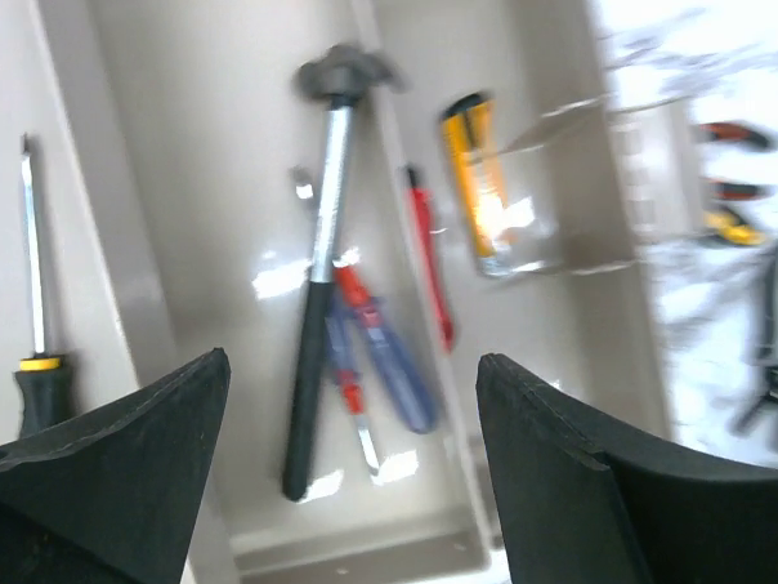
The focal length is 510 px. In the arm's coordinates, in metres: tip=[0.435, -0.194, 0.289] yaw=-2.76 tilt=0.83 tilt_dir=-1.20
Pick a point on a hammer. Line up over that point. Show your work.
Hammer: pixel (338, 77)
Where the gripper would land: (363, 327)
Offset right in the picture: about -0.010 m
Offset up in the picture: about 0.122 m
Picture right, in the arm's axes = (cos(yaw), sin(yaw)) = (cos(-2.76), sin(-2.76)) = (-0.928, -0.372)
Picture up, in the arm's axes = (-sin(yaw), cos(yaw)) = (0.372, -0.928)
Move = offset right * picture right + offset up * picture up = -0.010 * (-0.928, -0.372) + 0.122 * (0.372, -0.928) = (0.055, -0.109) m
New position = tip + move = (0.435, -0.194) + (0.055, -0.109) = (0.490, -0.303) m
Distance to move = sqrt(0.055^2 + (-0.109)^2) = 0.122 m
Lined up already (within 0.02 m)? 0.122 >= 0.02, so no
